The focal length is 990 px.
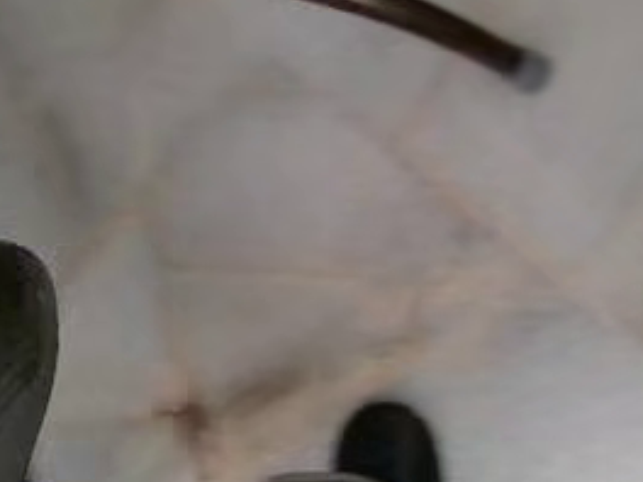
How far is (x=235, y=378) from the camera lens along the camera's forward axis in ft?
2.132

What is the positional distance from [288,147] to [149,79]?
11.3 centimetres

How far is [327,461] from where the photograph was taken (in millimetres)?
637

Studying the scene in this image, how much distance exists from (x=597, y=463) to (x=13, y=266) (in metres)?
0.577

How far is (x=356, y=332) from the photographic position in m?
0.643

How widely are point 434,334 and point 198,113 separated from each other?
0.221m

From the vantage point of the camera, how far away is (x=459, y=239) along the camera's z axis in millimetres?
642

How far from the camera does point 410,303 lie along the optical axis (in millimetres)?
641

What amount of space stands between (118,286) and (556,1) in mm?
353

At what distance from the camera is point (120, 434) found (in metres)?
0.656

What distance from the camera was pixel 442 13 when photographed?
1.895ft

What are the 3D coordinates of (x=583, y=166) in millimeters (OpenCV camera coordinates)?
(172, -49, 637)

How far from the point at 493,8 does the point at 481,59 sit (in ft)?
0.230

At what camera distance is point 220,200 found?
2.178ft

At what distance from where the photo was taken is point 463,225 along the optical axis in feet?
2.107

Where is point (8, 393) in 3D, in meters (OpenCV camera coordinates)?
(-0.028, 0.013, 0.087)

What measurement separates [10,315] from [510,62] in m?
0.555

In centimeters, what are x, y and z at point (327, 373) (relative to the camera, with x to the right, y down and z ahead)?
(0.5, 8.6, 64.3)
